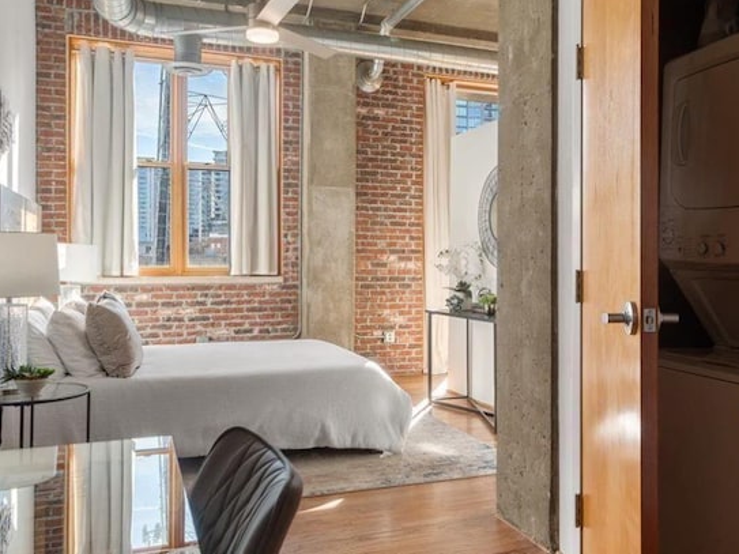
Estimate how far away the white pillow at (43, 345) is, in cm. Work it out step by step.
Opposite edges: (32, 306), (54, 377)
True span ~ 39.6 cm
Apparent span = sqrt((54 - 32)**2 + (377 - 306)**2) = 74 px
Focal length ~ 690 px
Depth = focal length * true span / apparent span = 690 * 39.6 / 74 = 369.2 cm
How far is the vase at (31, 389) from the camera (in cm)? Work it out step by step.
Opposite edges: (14, 383), (48, 381)
True span ~ 14.2 cm
Apparent span = sqrt((48 - 14)**2 + (383 - 381)**2) = 34 px
Depth = focal length * true span / apparent span = 690 * 14.2 / 34 = 288.2 cm
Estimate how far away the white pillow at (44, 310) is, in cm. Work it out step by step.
Opposite edges: (33, 300), (53, 313)
True span ~ 15.2 cm
Apparent span = sqrt((53 - 33)**2 + (313 - 300)**2) = 24 px
Depth = focal length * true span / apparent span = 690 * 15.2 / 24 = 437.0 cm
